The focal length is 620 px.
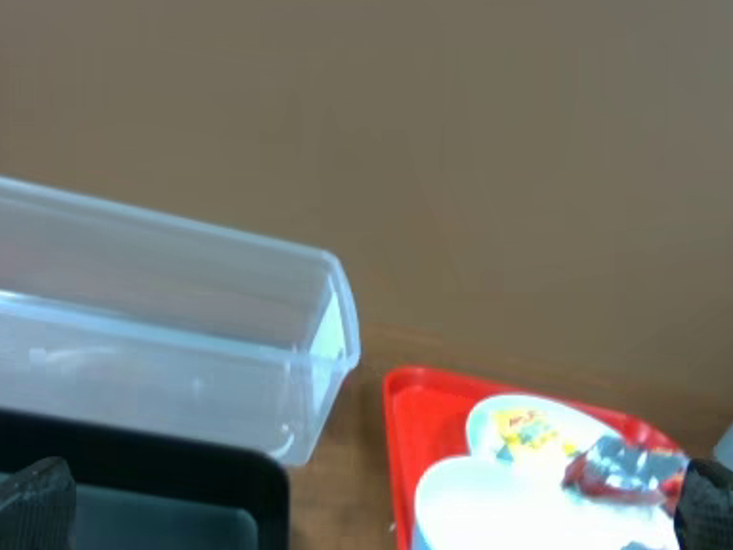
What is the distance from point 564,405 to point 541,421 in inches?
5.70

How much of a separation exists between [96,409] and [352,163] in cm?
32.2

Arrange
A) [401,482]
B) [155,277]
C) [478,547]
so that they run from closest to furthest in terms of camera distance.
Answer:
1. [478,547]
2. [401,482]
3. [155,277]

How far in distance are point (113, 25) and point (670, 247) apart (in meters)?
0.589

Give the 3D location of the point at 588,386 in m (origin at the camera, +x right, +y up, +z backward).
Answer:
(0.245, -0.123, -0.677)

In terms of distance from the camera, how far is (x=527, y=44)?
56.2 centimetres

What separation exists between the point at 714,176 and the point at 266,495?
21.43 inches

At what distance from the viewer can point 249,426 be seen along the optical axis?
16.02 inches

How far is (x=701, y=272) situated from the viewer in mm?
675

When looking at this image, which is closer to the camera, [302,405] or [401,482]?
[302,405]

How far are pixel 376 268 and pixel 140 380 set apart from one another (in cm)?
31.2

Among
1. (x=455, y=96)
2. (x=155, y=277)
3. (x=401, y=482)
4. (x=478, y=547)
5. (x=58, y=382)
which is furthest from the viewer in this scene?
(x=455, y=96)

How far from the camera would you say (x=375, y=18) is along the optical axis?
54.5 centimetres

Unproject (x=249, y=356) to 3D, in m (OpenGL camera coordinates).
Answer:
(-0.070, -0.049, -0.374)

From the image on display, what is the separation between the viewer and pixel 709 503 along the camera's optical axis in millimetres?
86

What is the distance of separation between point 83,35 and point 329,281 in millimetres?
298

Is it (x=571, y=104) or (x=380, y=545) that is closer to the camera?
(x=380, y=545)

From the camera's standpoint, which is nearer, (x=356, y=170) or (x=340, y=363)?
(x=340, y=363)

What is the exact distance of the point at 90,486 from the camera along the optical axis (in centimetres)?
36.7

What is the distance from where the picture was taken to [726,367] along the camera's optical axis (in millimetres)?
732

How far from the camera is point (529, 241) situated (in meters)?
0.645

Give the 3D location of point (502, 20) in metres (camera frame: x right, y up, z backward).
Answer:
(0.123, 0.229, -0.552)

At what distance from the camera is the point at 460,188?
615 mm
